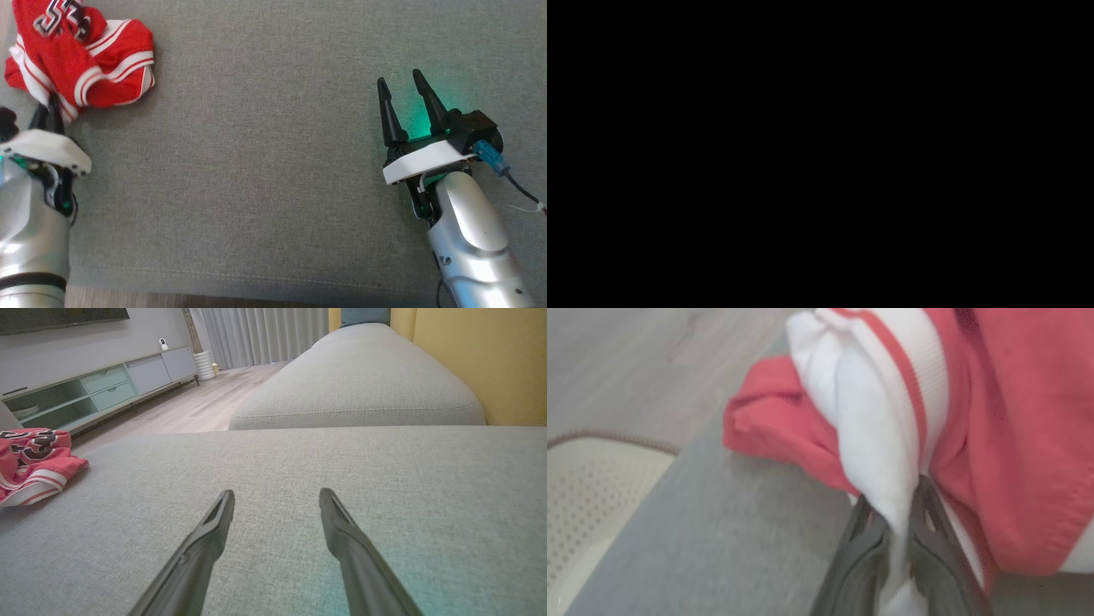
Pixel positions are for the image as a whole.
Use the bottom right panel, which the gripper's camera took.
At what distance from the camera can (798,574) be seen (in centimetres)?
12.6

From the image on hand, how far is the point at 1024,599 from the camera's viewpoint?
0.097m

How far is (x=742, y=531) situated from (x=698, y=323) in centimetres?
88.0

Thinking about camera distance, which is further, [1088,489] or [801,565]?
[801,565]

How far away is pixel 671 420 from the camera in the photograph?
72.9 centimetres

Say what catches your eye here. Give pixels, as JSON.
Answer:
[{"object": "white cloth", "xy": [876, 448]}]

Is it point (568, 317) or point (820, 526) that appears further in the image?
point (568, 317)

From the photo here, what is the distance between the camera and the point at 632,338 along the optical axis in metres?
0.904

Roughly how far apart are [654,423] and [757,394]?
64.9 centimetres

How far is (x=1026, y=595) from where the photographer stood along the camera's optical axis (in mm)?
97

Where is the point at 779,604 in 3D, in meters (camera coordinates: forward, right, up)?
(0.121, -0.013, -0.046)

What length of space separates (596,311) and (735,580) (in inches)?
43.27

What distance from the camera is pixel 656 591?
0.139m

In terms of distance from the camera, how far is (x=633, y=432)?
72.5cm

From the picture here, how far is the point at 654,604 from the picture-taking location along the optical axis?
136 millimetres

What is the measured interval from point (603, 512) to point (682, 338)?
46.5 cm

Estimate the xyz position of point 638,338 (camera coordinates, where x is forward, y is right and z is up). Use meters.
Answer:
(0.901, -0.408, 0.284)

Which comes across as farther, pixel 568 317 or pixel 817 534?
pixel 568 317
